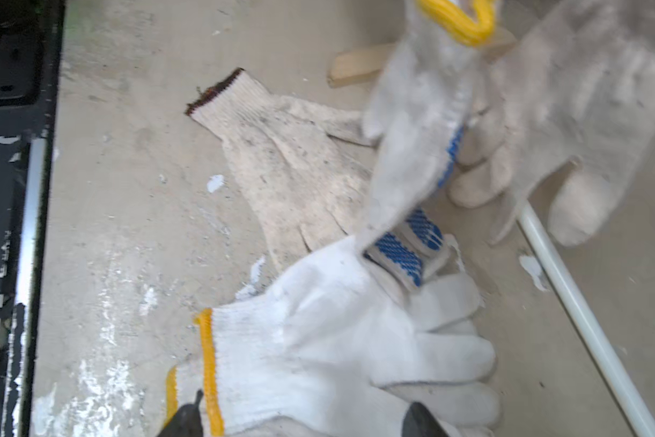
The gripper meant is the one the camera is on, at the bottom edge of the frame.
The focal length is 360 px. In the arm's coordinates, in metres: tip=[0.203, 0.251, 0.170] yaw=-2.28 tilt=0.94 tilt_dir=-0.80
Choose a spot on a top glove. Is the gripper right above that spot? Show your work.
Top glove: at (315, 343)
Going straight down, the gripper lands at: (272, 420)
Error right in the image: about 0.027 m
Error up in the image: about 0.041 m
Image right, in the arm's axes = (cos(yaw), sin(yaw)) = (cos(-2.28), sin(-2.28)) = (-0.651, -0.759)
Image up, in the arm's axes = (-sin(yaw), cos(yaw)) = (0.759, -0.651)
Move = error right * image right + error up * image up = 0.027 * (-0.651, -0.759) + 0.041 * (0.759, -0.651) = (0.014, -0.047) m
Goal = tip + move = (0.203, 0.251) + (0.014, -0.047) = (0.217, 0.204) m
Distance to move = sqrt(0.014^2 + (-0.047)^2) = 0.049 m
Lined up (within 0.02 m)? 0.049 >= 0.02, so no
